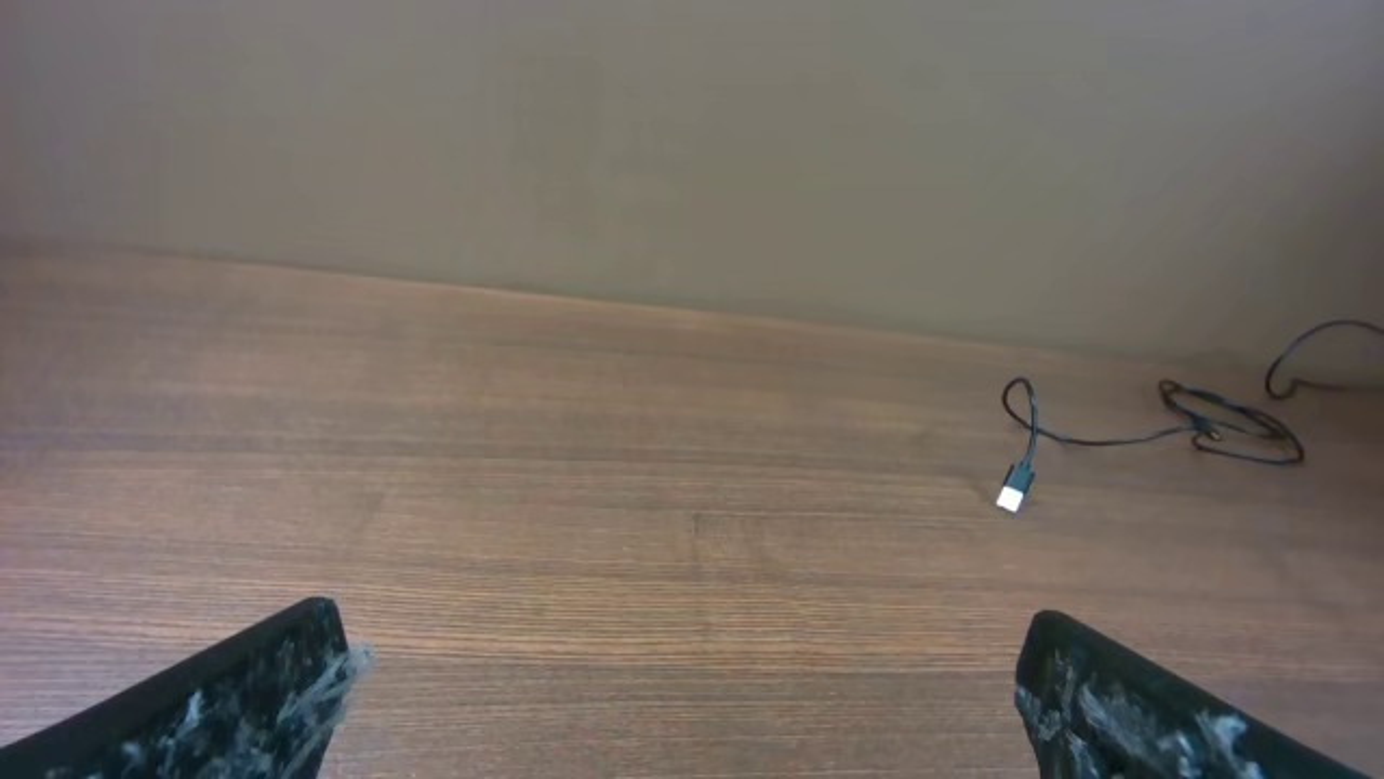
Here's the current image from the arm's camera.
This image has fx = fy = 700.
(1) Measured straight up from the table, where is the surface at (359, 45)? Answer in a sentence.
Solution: It's 17.7 cm up.
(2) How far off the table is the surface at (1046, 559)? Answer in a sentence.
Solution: Its height is 0.0 cm.
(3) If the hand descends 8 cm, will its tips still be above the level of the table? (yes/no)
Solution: Yes
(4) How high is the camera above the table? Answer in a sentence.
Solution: It's 25.1 cm up.
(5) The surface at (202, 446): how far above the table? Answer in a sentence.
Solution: It's 0.0 cm up.
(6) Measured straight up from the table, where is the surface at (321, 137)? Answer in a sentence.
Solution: It's 10.7 cm up.
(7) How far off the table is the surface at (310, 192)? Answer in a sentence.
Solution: It's 6.3 cm up.
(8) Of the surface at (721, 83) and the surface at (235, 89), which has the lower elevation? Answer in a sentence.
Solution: It's the surface at (235, 89).
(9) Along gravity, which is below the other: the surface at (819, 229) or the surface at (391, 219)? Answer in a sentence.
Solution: It's the surface at (391, 219).
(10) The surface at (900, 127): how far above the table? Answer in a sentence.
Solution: Its height is 18.0 cm.
